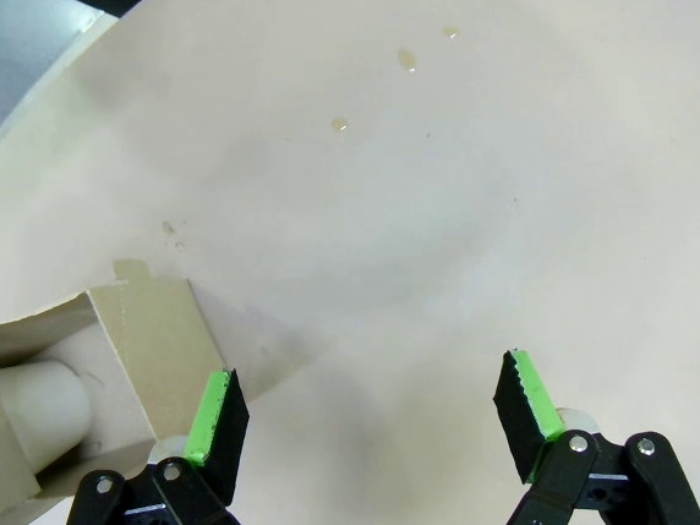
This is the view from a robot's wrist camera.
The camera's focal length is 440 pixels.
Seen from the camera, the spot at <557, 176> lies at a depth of 226 millimeters.
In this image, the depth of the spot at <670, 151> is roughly 217 millimeters.
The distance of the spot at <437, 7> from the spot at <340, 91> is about 83 millimeters.
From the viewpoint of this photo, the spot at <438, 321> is 231 millimeters away.
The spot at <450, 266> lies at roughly 231 millimeters from the camera.
